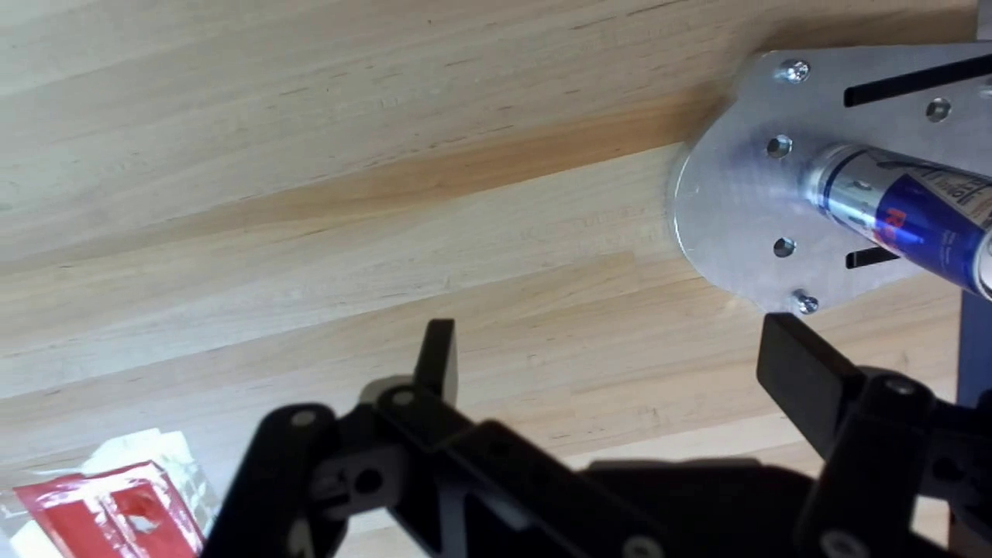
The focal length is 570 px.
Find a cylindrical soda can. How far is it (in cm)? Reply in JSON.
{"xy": [914, 204], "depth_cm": 28.0}
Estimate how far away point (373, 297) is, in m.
0.420
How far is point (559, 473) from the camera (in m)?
0.088
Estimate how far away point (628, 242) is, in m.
0.408
